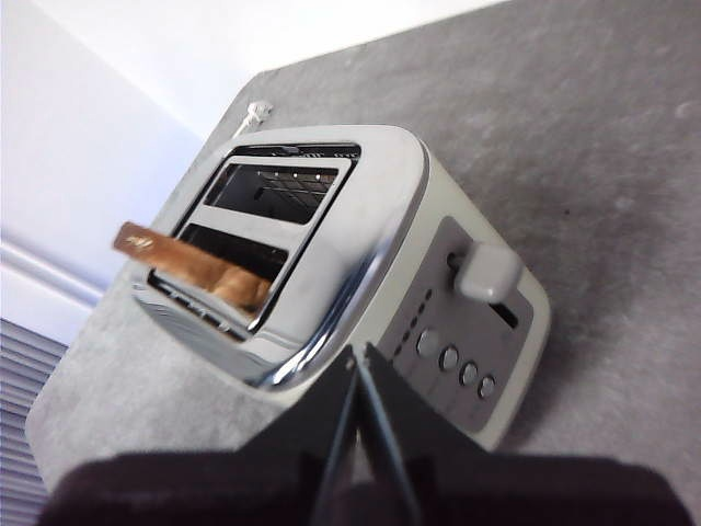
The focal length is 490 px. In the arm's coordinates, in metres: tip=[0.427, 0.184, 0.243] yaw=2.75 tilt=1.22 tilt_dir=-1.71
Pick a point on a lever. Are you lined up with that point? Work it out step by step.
Lever: pixel (490, 269)
Where the gripper would land if it went straight down: below the picture
Error right in the picture ≈ 0.017 m
Error up in the picture ≈ 0.092 m
Picture right, in the arm's axes = (cos(yaw), sin(yaw)) = (cos(2.75), sin(2.75)) = (-0.924, 0.382)
Picture up, in the arm's axes = (-sin(yaw), cos(yaw)) = (-0.382, -0.924)
Move = error right × picture right + error up × picture up = 0.017 × (-0.924, 0.382) + 0.092 × (-0.382, -0.924) = (-0.051, -0.079) m
Goal = tip + move = (0.427, 0.184) + (-0.051, -0.079) = (0.376, 0.105) m
Distance to move = √((-0.051)² + (-0.079)²) = 0.094 m
Lined up (within 0.02 m)? 0.094 ≥ 0.02, so no
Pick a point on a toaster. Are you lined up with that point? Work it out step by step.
Toaster: pixel (374, 249)
Where the gripper would land if it went straight down: below the picture
Error right in the picture ≈ -0.019 m
Error up in the picture ≈ 0.088 m
Picture right, in the arm's axes = (cos(yaw), sin(yaw)) = (cos(2.75), sin(2.75)) = (-0.924, 0.382)
Picture up, in the arm's axes = (-sin(yaw), cos(yaw)) = (-0.382, -0.924)
Move = error right × picture right + error up × picture up = -0.019 × (-0.924, 0.382) + 0.088 × (-0.382, -0.924) = (-0.016, -0.089) m
Goal = tip + move = (0.427, 0.184) + (-0.016, -0.089) = (0.411, 0.095) m
Distance to move = √((-0.016)² + (-0.089)²) = 0.090 m
Lined up (within 0.02 m)? 0.090 ≥ 0.02, so no
